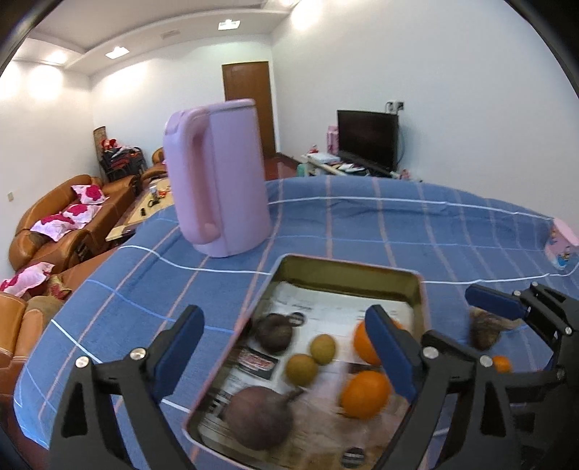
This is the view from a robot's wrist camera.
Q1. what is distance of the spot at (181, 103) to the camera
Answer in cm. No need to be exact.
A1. Around 301 centimetres

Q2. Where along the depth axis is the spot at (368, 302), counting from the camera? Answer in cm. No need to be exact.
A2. Around 23 centimetres

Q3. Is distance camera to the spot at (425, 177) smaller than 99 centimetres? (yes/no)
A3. No

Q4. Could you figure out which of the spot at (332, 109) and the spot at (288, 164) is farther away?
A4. The spot at (288, 164)

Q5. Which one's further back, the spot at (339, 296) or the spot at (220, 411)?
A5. The spot at (339, 296)

